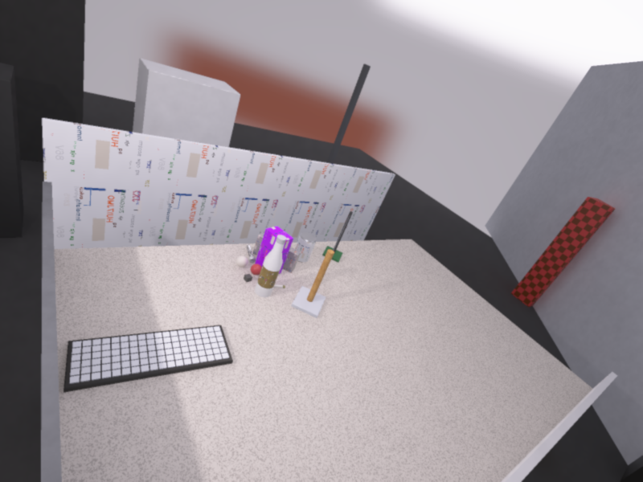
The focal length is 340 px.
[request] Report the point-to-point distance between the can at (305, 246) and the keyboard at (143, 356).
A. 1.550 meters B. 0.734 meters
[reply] B
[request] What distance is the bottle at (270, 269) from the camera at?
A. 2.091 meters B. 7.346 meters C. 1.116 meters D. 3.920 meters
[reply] C
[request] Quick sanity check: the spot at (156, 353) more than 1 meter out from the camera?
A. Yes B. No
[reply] B
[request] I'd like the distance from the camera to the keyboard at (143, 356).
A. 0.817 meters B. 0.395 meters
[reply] A
